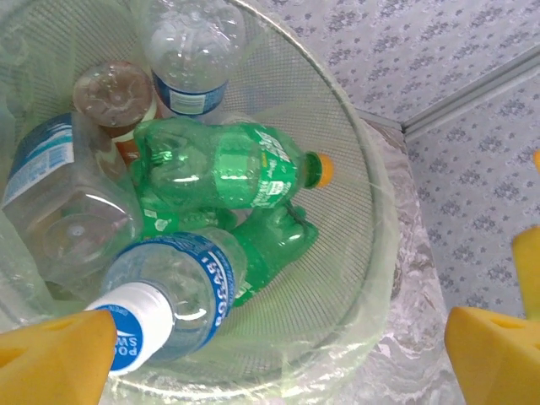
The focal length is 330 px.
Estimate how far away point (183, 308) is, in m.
0.16
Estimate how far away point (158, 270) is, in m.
0.15
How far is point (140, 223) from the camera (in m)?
0.17
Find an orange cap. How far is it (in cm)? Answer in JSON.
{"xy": [326, 164], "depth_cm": 28.4}
